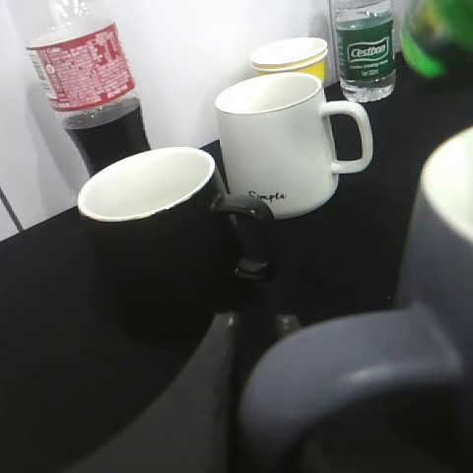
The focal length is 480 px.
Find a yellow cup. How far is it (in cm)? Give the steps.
Location: (289, 54)
Edges: (253, 52), (327, 60)
Size in the image = √((327 − 253)² + (60 − 52)²) = 74 px
Real size ≈ 7.3 cm
Depth = focal length × real size ÷ size in the image = 480 × 7.3 ÷ 74 = 47.4 cm
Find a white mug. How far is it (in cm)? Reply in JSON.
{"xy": [279, 148], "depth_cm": 33.9}
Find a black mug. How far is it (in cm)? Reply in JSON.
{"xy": [157, 237], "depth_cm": 25.3}
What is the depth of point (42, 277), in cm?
35.8
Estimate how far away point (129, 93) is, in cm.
34.1
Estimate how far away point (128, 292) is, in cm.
27.4
